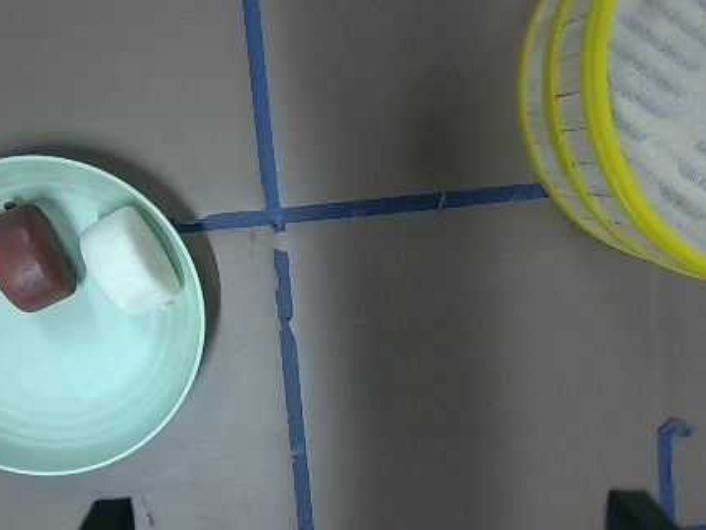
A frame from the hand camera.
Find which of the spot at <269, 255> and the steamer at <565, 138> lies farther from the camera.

The spot at <269, 255>.

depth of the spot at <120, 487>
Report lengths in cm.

Approximately 50.6 centimeters.

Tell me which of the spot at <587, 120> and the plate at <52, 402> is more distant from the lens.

The plate at <52, 402>.

